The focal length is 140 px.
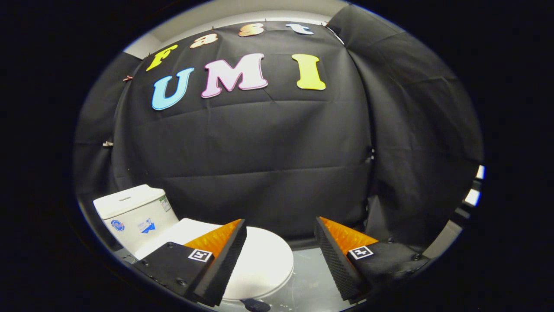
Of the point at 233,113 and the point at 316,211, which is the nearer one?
the point at 233,113

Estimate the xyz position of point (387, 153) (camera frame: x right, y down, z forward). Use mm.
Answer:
(602, -56, 636)

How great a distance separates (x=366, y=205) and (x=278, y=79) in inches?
42.37

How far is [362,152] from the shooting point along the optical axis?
0.741m

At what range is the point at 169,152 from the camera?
2.043ft

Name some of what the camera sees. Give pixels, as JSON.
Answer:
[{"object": "glossy floor", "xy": [309, 277]}]

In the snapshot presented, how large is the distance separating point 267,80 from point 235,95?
19.8 cm

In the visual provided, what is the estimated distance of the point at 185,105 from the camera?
2.001ft

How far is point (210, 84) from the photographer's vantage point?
61.3 centimetres

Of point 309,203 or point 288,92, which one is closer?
point 288,92

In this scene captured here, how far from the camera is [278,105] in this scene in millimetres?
669

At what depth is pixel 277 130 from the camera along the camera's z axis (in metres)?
0.683

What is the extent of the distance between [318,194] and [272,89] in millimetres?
698

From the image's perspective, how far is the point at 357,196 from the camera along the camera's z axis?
2.600 ft

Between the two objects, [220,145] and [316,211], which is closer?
[220,145]

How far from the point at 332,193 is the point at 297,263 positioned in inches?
19.95

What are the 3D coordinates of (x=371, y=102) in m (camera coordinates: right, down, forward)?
(0.551, -0.415, 0.665)

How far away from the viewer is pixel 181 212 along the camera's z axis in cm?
66.0
